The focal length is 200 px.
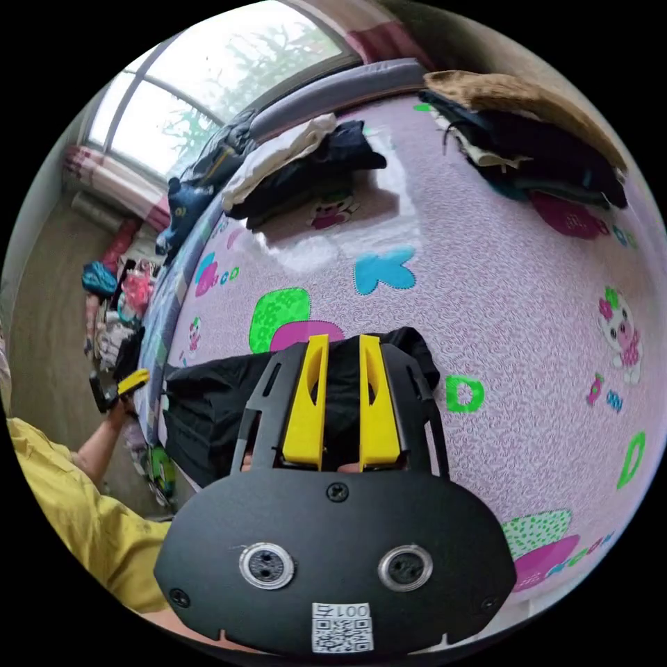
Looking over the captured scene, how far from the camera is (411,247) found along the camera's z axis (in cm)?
23.9

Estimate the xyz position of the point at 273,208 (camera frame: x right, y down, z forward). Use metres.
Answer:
(-0.141, -0.304, 0.379)

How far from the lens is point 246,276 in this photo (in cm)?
41.2

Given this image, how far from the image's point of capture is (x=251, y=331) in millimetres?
351

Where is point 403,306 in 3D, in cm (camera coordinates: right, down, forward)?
(8.3, -4.1, 22.7)

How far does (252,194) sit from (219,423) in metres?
0.459

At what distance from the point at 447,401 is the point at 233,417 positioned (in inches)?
11.76

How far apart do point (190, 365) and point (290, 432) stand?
56.4 cm

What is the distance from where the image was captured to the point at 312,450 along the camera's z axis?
0.061m

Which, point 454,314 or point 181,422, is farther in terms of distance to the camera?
point 181,422

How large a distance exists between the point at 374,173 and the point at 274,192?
0.209 meters

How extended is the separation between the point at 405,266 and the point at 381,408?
21.7 cm

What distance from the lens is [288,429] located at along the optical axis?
0.222ft

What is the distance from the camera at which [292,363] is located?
9.4 centimetres

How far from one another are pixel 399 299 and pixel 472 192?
0.230 m

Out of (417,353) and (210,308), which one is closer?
(417,353)

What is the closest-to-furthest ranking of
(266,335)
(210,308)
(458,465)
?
(458,465) → (266,335) → (210,308)

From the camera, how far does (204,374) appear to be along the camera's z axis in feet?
1.156

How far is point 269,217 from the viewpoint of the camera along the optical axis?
42.5cm

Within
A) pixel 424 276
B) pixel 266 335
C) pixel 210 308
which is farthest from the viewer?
pixel 210 308

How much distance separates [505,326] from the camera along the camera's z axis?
0.542ft

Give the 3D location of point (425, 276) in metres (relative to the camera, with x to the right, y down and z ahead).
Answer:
(0.113, -0.079, 0.221)

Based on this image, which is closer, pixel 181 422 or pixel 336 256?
pixel 336 256
